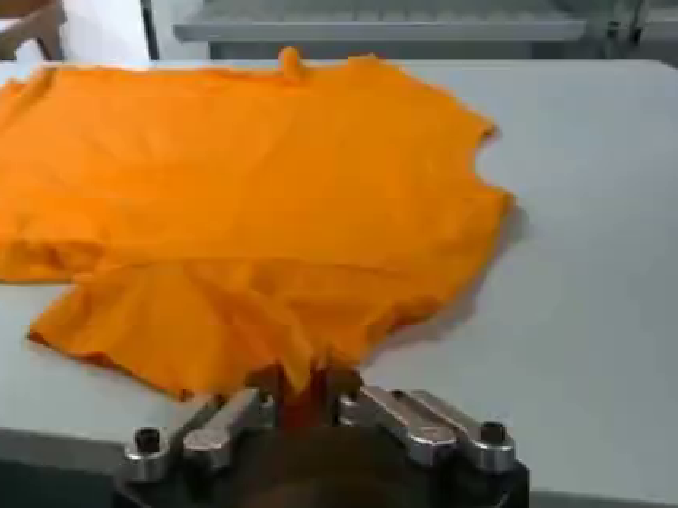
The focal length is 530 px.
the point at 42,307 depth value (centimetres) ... 27
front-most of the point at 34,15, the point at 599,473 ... point at 599,473
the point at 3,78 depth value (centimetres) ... 65
